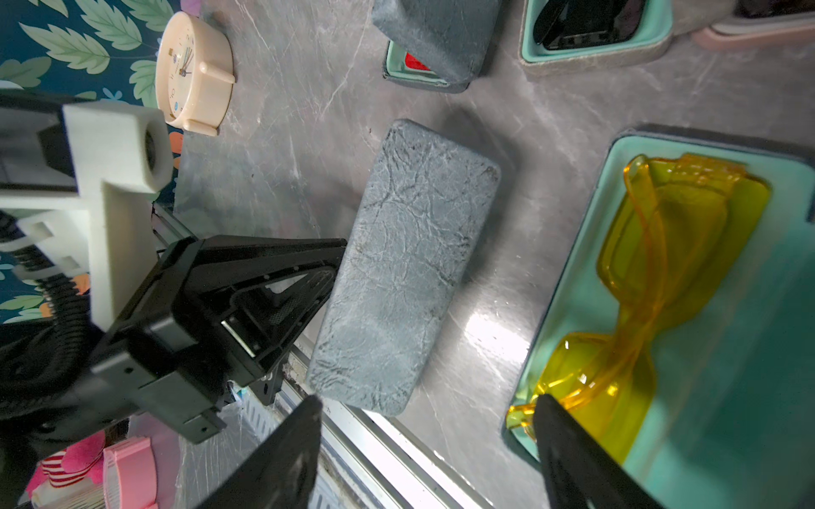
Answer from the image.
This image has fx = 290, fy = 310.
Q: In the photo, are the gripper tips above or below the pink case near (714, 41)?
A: below
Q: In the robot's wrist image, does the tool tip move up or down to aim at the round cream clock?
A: up
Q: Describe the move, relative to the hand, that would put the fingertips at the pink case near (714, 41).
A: right by 12.4cm, then up by 10.8cm, then forward by 8.1cm
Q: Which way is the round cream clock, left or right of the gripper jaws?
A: left
